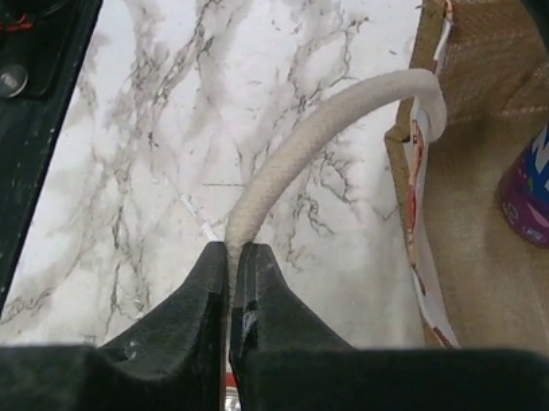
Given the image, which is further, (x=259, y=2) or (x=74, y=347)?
(x=259, y=2)

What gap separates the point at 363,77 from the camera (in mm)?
383

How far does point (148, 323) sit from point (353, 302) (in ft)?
0.851

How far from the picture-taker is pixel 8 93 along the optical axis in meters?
0.411

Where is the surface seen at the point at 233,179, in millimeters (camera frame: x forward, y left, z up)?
(372, 29, 19)

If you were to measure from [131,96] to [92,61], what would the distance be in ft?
0.167

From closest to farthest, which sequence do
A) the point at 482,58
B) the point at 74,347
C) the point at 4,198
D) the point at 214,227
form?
the point at 74,347
the point at 482,58
the point at 214,227
the point at 4,198

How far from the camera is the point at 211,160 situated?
378 mm

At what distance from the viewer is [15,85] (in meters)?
0.413

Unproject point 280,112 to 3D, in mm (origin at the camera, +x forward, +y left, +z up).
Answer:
(383, -4, 68)

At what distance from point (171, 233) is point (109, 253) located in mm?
46

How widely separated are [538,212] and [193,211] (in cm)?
21.5

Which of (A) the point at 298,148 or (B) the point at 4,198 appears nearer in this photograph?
(A) the point at 298,148

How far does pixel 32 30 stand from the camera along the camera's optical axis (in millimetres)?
429

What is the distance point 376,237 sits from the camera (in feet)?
1.139

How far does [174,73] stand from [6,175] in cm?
15.0

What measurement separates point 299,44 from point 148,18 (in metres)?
0.128

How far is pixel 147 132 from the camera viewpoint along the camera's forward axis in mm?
392

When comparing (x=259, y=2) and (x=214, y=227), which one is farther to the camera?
(x=259, y=2)

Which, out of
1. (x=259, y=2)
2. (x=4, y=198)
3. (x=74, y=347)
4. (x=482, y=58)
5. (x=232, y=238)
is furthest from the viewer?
(x=259, y=2)

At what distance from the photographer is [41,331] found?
0.355 m

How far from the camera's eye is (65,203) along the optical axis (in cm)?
38.2

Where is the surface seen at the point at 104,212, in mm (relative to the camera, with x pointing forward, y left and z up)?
(376, 122, -5)
